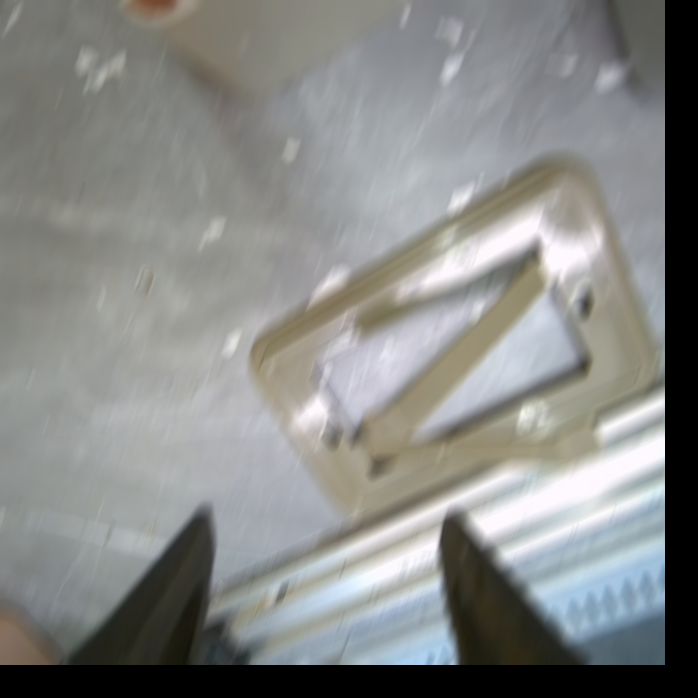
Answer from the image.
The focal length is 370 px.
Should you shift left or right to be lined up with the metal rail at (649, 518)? Right.
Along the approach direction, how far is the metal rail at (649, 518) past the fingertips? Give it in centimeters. Approximately 7.9 cm.
